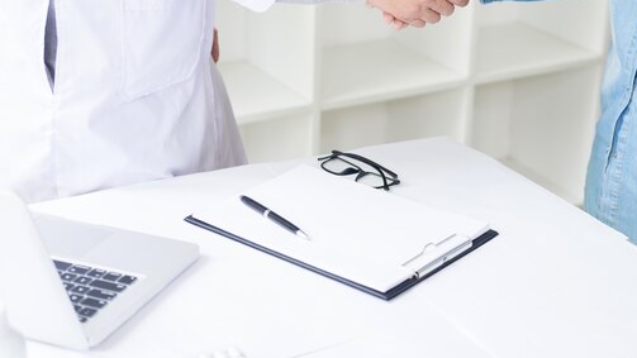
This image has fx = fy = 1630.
**Please, the length of the clipboard? (Unit: m)**
Taking its longest dimension, the clipboard measures about 0.34 m.

**If I'm looking through this camera, how far away is the eyeglasses? (Unit: m)**
The z-distance from the camera to the eyeglasses is 2.00 m.

**what is distance of the clipboard to the camera
(Unit: m)**
From the lens, the clipboard is about 1.79 m away.

